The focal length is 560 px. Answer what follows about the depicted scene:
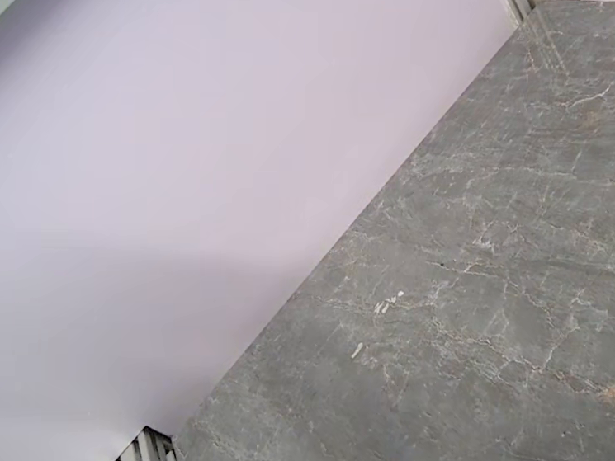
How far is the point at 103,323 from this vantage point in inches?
26.88

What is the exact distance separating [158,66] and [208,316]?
266 millimetres

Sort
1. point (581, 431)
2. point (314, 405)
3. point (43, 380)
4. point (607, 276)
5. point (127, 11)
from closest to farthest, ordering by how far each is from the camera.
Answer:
point (581, 431) → point (607, 276) → point (314, 405) → point (127, 11) → point (43, 380)

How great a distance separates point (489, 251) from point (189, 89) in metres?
0.353

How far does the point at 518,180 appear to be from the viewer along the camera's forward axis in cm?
53.4

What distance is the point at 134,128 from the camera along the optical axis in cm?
63.9

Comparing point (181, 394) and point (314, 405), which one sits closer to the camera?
point (314, 405)

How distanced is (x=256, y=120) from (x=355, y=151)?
0.125m

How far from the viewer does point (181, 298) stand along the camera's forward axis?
2.295 feet

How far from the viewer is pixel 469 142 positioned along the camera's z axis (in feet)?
2.075

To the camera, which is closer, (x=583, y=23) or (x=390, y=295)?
(x=390, y=295)

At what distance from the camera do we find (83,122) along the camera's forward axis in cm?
62.6

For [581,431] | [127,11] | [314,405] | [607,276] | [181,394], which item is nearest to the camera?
[581,431]

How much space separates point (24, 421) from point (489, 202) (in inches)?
21.68

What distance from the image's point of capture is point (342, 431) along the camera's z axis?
507 millimetres

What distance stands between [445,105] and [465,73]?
0.048 metres

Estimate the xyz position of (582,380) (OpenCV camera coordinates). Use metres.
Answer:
(0.198, 0.101, 0.361)

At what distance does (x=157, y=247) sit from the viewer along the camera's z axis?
677 mm

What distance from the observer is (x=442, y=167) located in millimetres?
639

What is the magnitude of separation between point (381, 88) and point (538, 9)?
23.1 centimetres

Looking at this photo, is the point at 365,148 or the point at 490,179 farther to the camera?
the point at 365,148

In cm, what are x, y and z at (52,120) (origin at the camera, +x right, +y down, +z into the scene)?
(-23.0, -9.4, 61.8)

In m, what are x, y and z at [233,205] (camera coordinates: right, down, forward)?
(-0.076, -0.025, 0.688)
